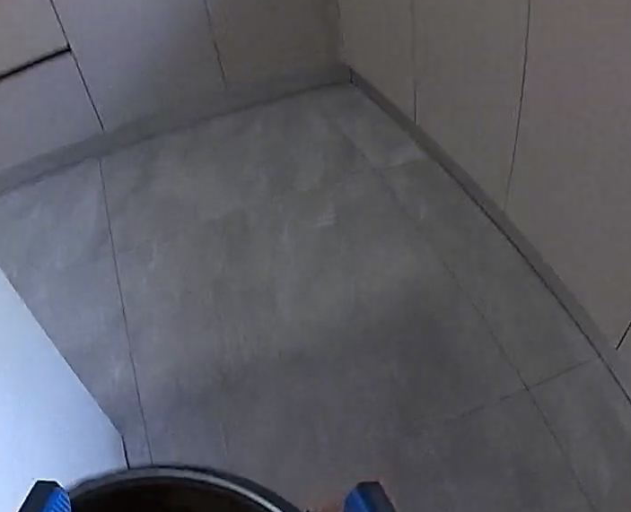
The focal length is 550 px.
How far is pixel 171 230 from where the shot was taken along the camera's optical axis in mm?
1478

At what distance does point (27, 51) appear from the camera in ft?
4.90

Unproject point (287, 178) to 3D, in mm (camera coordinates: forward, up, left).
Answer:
(1588, 222, 75)

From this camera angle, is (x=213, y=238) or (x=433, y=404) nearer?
(x=433, y=404)

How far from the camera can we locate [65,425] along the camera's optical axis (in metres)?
0.71

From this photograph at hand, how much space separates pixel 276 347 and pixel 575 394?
25.49 inches

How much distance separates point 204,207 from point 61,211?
486 mm

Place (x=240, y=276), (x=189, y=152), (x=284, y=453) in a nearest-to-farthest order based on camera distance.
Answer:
(x=284, y=453) → (x=240, y=276) → (x=189, y=152)

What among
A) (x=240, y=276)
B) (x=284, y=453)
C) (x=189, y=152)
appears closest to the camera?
(x=284, y=453)

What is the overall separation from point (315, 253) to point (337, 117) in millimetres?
644

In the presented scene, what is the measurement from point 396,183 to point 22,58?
1.20 meters

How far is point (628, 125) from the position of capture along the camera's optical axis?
81.4 cm

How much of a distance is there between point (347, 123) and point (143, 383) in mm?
1080

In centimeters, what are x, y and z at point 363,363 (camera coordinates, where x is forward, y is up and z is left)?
(112.8, -21.8, -10.1)

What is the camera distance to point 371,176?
5.146 feet

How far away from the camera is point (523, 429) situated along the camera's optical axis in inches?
38.63

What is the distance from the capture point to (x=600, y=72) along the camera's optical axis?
83.0 cm

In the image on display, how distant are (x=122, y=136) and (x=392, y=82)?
36.60 inches

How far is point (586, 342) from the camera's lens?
110.3 centimetres

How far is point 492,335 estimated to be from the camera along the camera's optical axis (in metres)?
1.14

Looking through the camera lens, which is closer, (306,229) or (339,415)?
(339,415)

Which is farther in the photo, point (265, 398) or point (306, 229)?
point (306, 229)

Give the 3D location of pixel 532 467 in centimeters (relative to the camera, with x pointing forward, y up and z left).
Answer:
(92.2, -36.7, -42.0)
